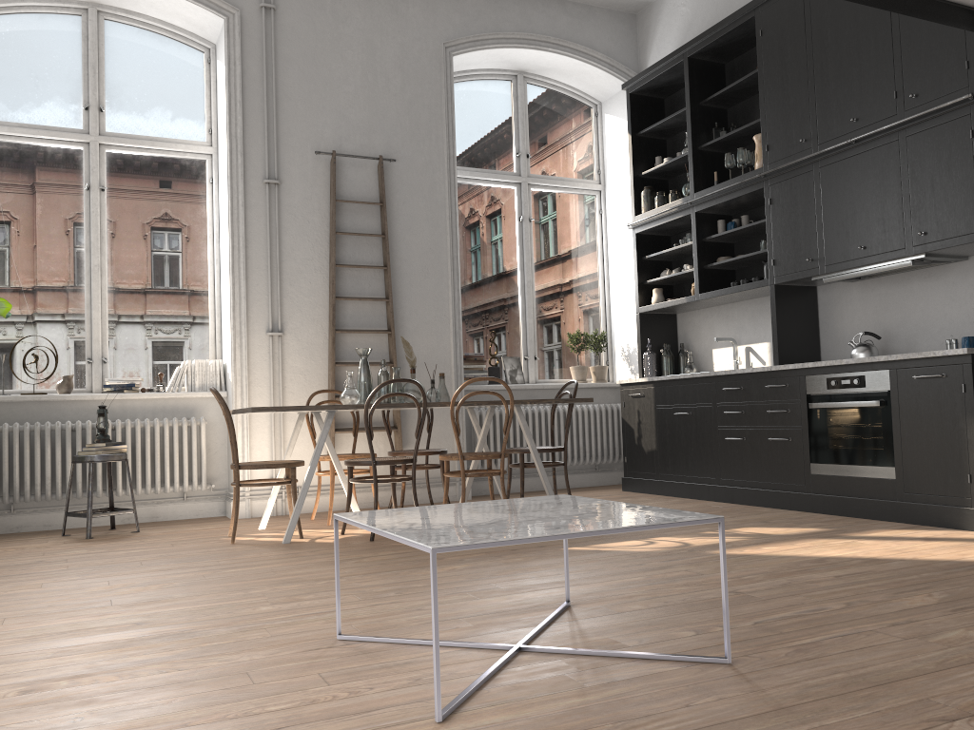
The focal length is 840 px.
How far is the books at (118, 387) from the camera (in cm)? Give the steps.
Endpoints: (103, 388), (138, 386)
Real size ≈ 25.9 cm
Size in pixels = √((138 − 103)² + (388 − 386)²) = 35 px
Distance = focal length × real size ÷ size in pixels = 840 × 25.9 ÷ 35 = 621.6 cm
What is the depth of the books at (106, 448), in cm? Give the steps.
Endpoints: (77, 452), (127, 451)
Real size ≈ 33.1 cm
Size in pixels = √((127 − 77)² + (452 − 451)²) = 50 px
Distance = focal length × real size ÷ size in pixels = 840 × 33.1 ÷ 50 = 556.1 cm
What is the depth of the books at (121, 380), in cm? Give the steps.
Endpoints: (104, 380), (143, 380)
Real size ≈ 28.9 cm
Size in pixels = 143 − 104 = 39 px
Distance = focal length × real size ÷ size in pixels = 840 × 28.9 ÷ 39 = 622.5 cm
